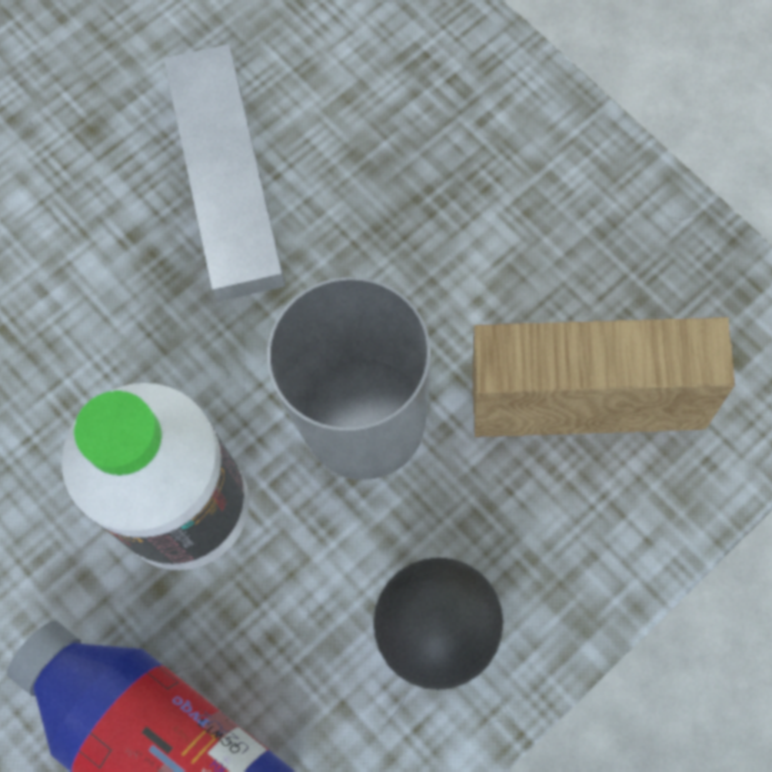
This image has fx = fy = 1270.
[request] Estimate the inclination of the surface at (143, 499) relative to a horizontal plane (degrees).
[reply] 55
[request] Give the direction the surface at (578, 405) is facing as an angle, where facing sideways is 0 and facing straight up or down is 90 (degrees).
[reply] 0
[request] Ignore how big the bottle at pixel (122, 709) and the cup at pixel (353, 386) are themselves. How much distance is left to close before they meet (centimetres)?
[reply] 11.2
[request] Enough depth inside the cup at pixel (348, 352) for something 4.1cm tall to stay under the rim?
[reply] yep
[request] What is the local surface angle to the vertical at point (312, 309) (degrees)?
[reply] 1
